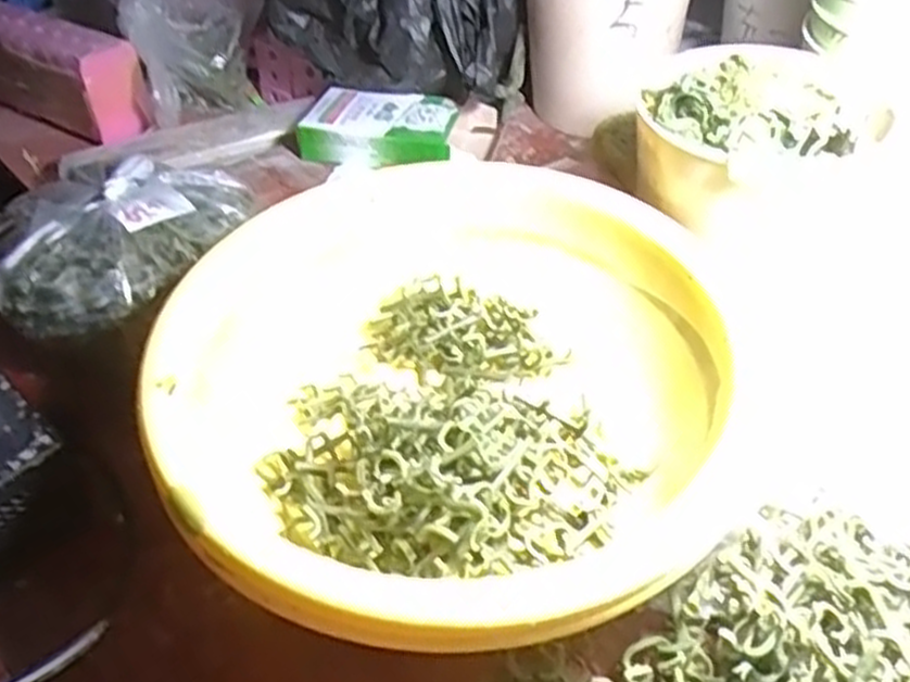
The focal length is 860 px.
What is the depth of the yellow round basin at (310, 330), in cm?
35.2
